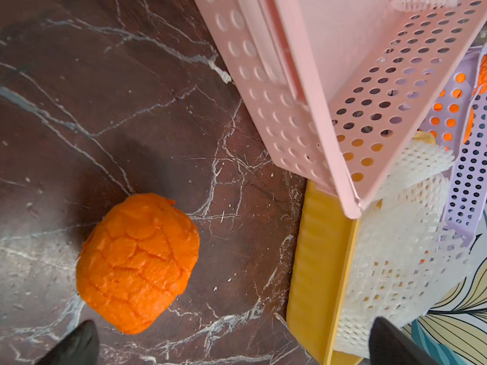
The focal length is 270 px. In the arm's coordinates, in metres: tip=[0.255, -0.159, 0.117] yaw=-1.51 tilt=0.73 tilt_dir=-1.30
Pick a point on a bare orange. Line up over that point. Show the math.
Bare orange: at (139, 261)
Spot straight below the gripper: (168, 264)
Offset right in the picture ≈ -0.012 m
Offset up in the picture ≈ 0.004 m
Picture right, in the arm's axes = (cos(yaw), sin(yaw)) = (cos(-1.51), sin(-1.51)) = (0.061, -0.998)
Picture up, in the arm's axes = (-sin(yaw), cos(yaw)) = (0.998, 0.061)
Move = offset right × picture right + offset up × picture up = -0.012 × (0.061, -0.998) + 0.004 × (0.998, 0.061) = (0.003, 0.012) m
Goal = tip + move = (0.255, -0.159) + (0.003, 0.012) = (0.258, -0.147) m
Distance to move = √(0.003² + 0.012²) = 0.012 m
Lined up already (within 0.02 m)? 0.012 < 0.02, so yes
